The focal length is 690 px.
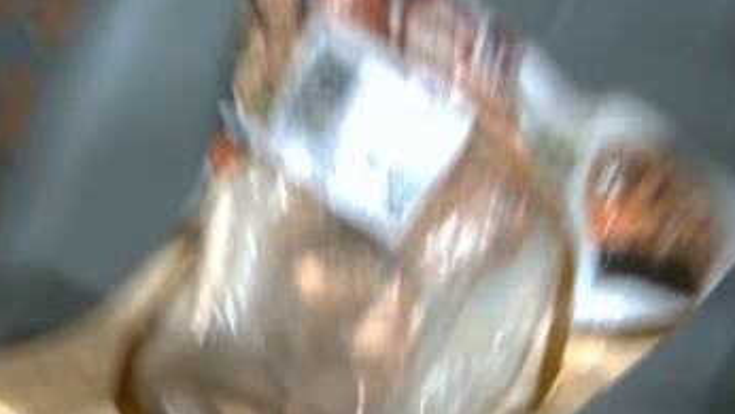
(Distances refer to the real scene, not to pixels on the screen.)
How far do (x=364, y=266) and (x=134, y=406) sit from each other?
83 millimetres

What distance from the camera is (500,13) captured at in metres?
0.22

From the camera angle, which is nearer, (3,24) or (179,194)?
(3,24)

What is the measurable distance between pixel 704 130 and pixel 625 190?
0.095 feet

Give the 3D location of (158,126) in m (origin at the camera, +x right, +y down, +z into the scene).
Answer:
(-0.069, -0.026, 0.222)

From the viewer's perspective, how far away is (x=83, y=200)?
22.2 centimetres

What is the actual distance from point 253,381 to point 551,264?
92 mm

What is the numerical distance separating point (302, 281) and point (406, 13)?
8.6 cm

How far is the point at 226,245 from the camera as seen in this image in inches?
8.02

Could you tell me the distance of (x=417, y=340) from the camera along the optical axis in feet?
0.65

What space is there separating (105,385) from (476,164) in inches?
5.20

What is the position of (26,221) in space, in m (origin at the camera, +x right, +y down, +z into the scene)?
(-0.112, 0.005, 0.216)

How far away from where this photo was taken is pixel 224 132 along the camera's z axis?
220mm

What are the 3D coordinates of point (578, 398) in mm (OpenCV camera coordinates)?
(61, 55, 204)

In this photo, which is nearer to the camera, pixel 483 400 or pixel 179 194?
pixel 483 400

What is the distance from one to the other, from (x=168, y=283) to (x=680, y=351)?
0.507 ft

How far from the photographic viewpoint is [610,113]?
0.703 feet

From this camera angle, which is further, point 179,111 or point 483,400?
point 179,111

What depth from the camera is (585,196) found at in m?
0.21

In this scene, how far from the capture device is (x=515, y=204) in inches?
7.92

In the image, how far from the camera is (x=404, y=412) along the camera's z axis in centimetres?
19.6
